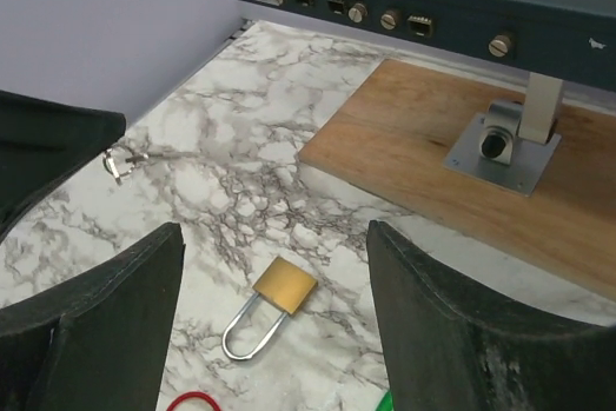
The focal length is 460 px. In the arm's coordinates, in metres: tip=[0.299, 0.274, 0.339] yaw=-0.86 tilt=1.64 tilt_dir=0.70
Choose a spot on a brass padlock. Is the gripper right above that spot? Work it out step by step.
Brass padlock: pixel (285, 285)
Going straight down, the gripper lands: below the picture
Gap right in the picture ≈ -0.071 m
Gap up in the picture ≈ 0.164 m
Picture right, in the arm's axes = (cos(yaw), sin(yaw)) = (cos(-0.86), sin(-0.86)) = (0.652, -0.758)
Picture up, in the arm's axes = (-sin(yaw), cos(yaw)) = (0.758, 0.652)
Move = gap right × picture right + gap up × picture up = -0.071 × (0.652, -0.758) + 0.164 × (0.758, 0.652) = (0.078, 0.161) m
Goal = tip + move = (0.299, 0.274) + (0.078, 0.161) = (0.377, 0.435) m
Distance to move = √(0.078² + 0.161²) = 0.179 m
Lined up (within 0.02 m)? 0.179 ≥ 0.02, so no
